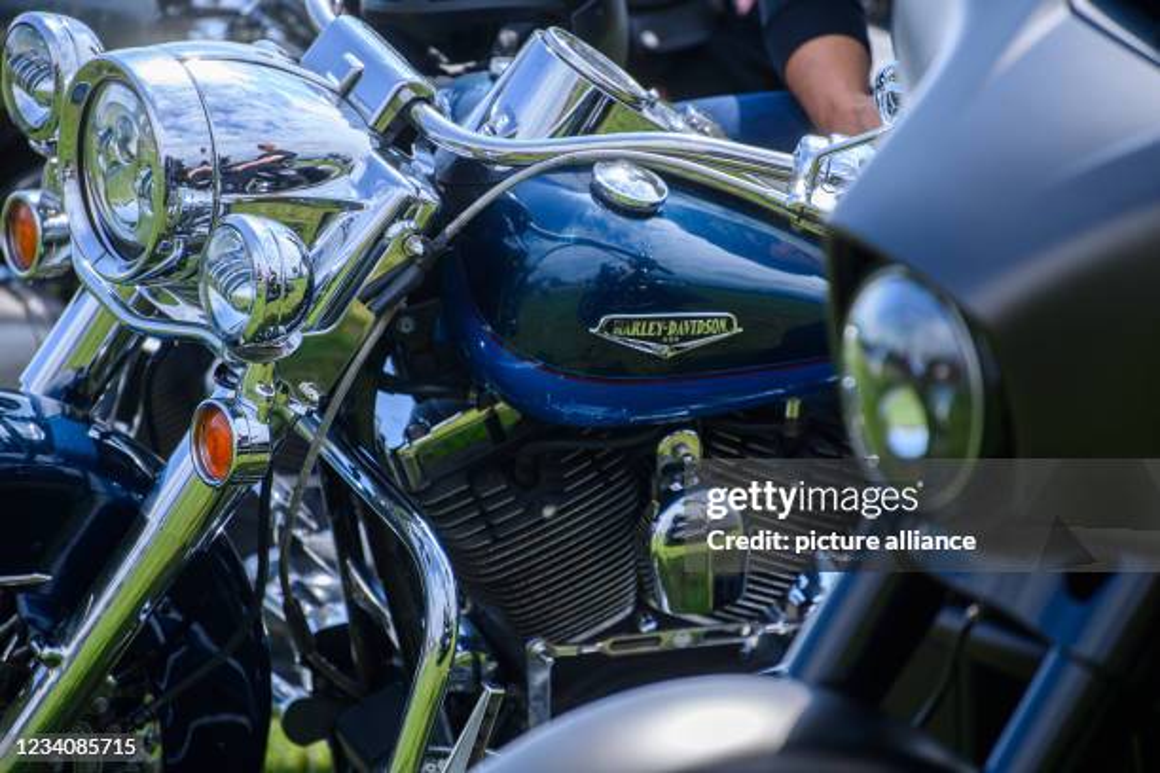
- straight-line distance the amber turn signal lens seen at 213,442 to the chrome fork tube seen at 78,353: 0.35 metres
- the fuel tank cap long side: 0.08 metres
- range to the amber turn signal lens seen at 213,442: 2.73 metres
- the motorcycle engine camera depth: 2.90 metres
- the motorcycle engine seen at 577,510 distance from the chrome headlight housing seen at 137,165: 0.57 metres
